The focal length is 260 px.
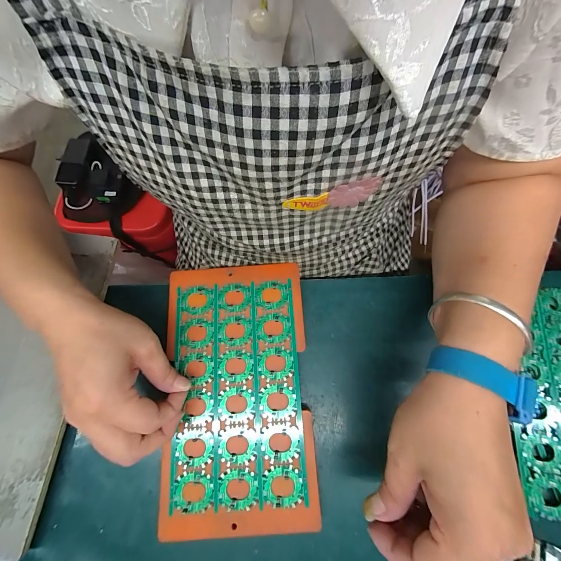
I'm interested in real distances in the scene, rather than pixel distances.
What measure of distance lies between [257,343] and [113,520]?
0.204m

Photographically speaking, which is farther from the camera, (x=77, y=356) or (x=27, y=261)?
(x=27, y=261)

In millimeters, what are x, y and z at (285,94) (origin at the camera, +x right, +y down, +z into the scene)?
(3, -91, 127)

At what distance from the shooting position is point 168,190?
7.96 inches

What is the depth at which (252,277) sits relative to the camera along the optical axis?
0.906 feet

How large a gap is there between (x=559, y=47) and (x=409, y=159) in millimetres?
87

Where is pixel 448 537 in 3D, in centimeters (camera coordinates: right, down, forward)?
(8.7, 13.3, 13.3)

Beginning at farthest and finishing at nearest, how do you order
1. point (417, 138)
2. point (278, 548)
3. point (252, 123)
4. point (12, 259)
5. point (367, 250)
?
point (367, 250) > point (278, 548) > point (12, 259) > point (417, 138) > point (252, 123)

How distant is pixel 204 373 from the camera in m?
0.251

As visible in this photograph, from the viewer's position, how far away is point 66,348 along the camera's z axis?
181 mm

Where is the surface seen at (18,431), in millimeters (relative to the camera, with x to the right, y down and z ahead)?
(-247, 142, 243)

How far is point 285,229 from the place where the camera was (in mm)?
239

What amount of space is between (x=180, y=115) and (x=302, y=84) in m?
0.070

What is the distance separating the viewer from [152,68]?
0.437 feet

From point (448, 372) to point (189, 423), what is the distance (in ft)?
0.716

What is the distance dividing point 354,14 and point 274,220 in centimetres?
13.5

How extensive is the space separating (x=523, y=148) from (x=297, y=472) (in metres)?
0.316

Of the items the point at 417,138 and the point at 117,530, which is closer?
the point at 417,138

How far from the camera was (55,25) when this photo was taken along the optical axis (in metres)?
0.132

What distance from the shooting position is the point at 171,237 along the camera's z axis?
673 millimetres

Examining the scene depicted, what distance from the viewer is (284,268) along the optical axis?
278 mm

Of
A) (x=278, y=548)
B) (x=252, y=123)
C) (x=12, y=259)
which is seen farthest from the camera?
(x=278, y=548)

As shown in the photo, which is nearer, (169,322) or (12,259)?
(12,259)
